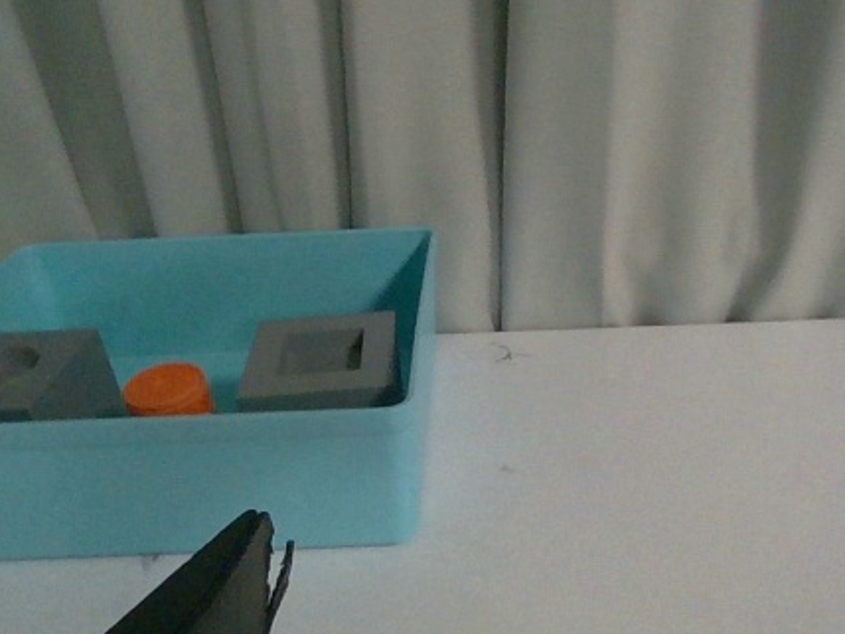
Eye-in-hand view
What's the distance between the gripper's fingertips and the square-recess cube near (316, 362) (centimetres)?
about 39.9 cm
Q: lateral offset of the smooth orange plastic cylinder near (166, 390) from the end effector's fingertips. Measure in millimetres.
left 200 mm
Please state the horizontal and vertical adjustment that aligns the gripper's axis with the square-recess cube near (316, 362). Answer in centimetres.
left 11.8 cm / down 18.3 cm
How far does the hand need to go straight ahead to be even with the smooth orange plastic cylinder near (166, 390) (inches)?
about 12.0 in
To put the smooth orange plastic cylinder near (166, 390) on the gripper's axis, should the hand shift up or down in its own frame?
down
